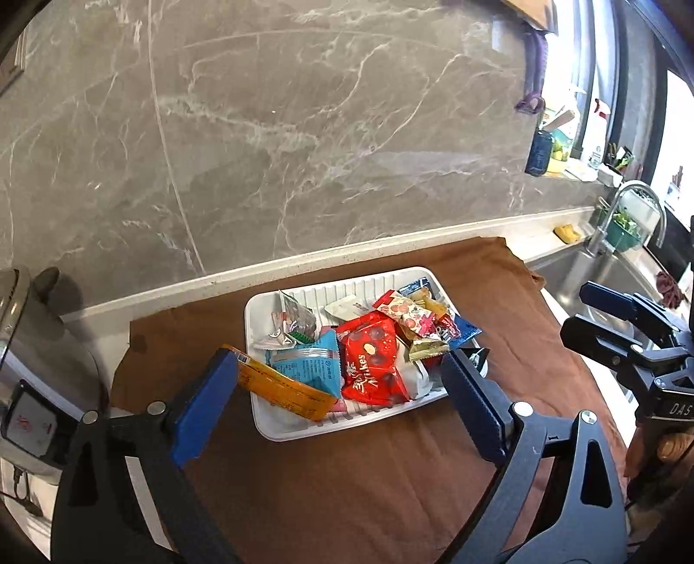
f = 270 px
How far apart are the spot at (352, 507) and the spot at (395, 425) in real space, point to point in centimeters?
10.5
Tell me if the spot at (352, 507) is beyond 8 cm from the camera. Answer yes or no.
yes
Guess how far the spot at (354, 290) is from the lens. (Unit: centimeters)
38.5
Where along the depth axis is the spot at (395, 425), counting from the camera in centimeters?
26.0
